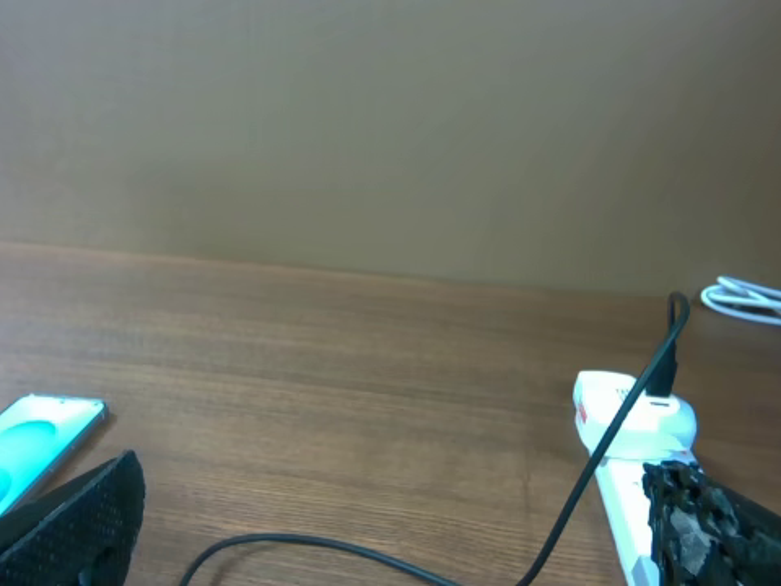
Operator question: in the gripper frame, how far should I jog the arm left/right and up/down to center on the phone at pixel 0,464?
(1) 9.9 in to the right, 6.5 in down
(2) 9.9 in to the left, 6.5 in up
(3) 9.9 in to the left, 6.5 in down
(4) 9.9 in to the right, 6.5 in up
3

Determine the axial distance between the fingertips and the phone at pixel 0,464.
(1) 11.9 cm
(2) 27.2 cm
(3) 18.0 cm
3

